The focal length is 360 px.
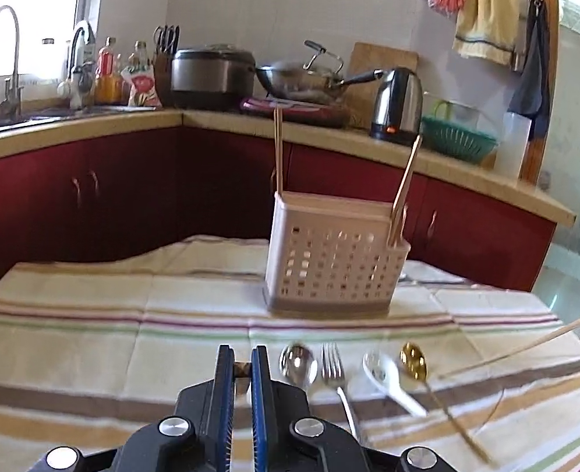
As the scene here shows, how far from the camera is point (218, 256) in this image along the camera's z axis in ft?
2.01

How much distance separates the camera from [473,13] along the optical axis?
1.00 metres

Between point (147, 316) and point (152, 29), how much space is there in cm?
161.2

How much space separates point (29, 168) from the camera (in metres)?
0.56

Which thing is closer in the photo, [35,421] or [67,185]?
[35,421]

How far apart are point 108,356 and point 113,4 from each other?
5.034ft

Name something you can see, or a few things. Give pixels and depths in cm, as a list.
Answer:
- kettle (398, 103): 92.5 cm
- steel spoon (297, 362): 35.4 cm
- striped tablecloth (69, 359): 30.4 cm
- counter (39, 138): 55.2 cm
- gold spoon (415, 362): 38.7 cm
- white soup spoon (386, 380): 36.8 cm

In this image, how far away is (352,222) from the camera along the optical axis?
41.9 cm

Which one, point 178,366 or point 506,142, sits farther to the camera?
point 506,142

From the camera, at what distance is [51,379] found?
273 millimetres

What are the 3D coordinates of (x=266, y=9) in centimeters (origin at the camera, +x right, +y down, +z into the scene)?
(-6.9, -99.9, 134.8)

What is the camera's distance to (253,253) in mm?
643

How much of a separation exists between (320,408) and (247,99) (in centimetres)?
98.3

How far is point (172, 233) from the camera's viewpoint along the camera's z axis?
1.11 m

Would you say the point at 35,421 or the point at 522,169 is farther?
the point at 522,169

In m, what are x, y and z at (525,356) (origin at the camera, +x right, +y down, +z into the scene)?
(0.372, 0.172, 0.446)

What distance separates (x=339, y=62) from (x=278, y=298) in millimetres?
861

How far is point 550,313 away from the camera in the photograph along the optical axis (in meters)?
0.59
